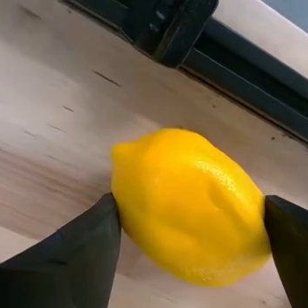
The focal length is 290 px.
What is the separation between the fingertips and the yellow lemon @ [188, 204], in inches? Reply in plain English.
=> The gap between the jaw tips and the yellow lemon @ [188, 204] is about 0.7 in.
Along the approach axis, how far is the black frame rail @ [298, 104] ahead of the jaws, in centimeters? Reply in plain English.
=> Depth-wise, along the approach, the black frame rail @ [298, 104] lies in front of the fingers by 2.1 cm.
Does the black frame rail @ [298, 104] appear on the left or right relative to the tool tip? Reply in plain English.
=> Compared with the jaws, the black frame rail @ [298, 104] is off to the right.
